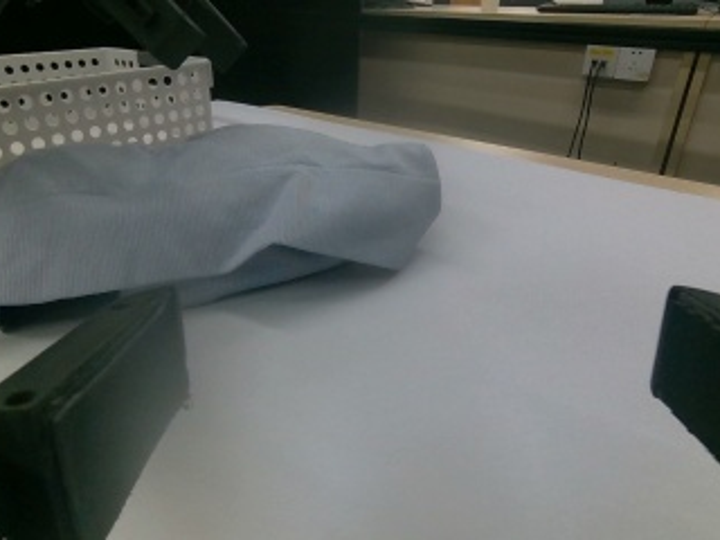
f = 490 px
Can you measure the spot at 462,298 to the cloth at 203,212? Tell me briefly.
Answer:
I get 14.0 cm.
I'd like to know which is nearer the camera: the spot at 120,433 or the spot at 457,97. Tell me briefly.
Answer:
Closer: the spot at 120,433
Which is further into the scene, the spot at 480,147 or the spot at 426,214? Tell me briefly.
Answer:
The spot at 480,147 sits farther back.
